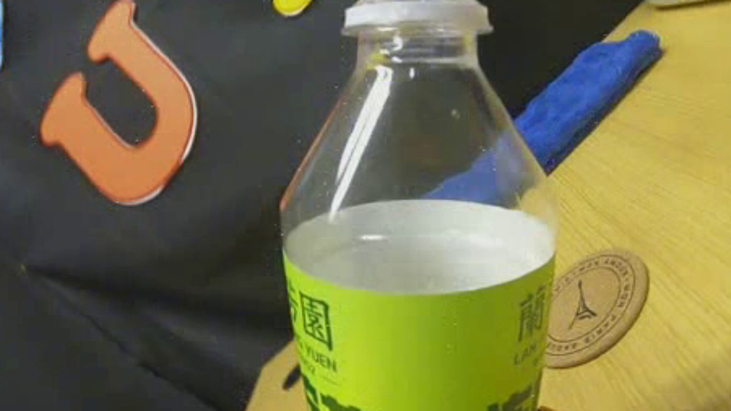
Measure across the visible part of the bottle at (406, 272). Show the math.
True size ≈ 5.2 cm
Edge pixels: (286, 272), (551, 272)
Size in pixels = 551 − 286 = 265 px
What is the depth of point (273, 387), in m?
0.609
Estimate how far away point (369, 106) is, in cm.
9.6
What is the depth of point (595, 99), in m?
0.441
